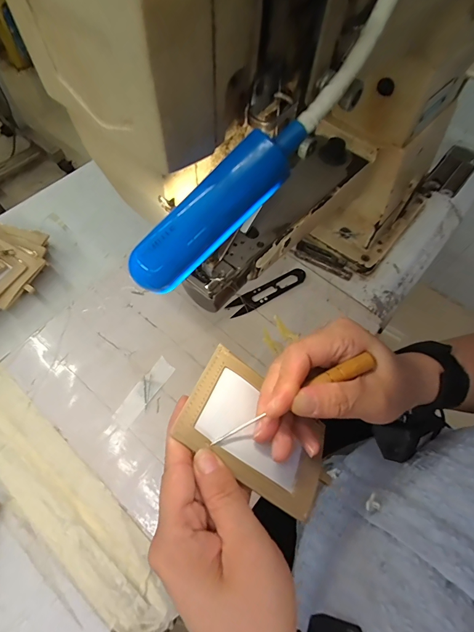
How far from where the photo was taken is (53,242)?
0.486 meters

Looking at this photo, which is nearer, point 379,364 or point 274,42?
point 274,42

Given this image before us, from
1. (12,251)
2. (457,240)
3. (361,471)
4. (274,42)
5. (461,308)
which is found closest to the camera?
(274,42)

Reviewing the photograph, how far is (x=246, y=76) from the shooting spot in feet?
0.444

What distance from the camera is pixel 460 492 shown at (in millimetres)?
244

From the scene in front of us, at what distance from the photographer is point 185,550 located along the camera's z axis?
0.565 ft

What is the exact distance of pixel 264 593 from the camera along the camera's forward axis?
0.165 m

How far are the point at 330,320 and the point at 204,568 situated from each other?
33.5 centimetres

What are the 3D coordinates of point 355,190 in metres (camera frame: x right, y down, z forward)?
(0.145, -0.154, 0.425)

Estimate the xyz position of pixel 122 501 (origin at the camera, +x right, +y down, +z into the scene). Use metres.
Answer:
(-0.115, 0.187, 0.349)

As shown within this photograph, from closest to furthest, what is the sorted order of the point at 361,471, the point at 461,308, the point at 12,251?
the point at 361,471 → the point at 12,251 → the point at 461,308

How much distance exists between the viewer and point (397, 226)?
52.6cm

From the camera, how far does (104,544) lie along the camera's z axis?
1.080 ft

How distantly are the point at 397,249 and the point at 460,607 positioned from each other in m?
0.433

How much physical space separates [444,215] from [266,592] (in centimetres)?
60.0

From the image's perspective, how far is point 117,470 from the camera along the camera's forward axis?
36.1cm

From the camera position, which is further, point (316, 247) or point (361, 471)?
point (316, 247)

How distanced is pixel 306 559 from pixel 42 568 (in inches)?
9.88

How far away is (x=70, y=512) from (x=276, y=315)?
0.310 m

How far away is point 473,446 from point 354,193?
0.304 meters

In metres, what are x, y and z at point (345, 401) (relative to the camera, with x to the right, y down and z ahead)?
(0.067, 0.053, 0.213)

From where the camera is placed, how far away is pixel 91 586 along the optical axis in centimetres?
31.3
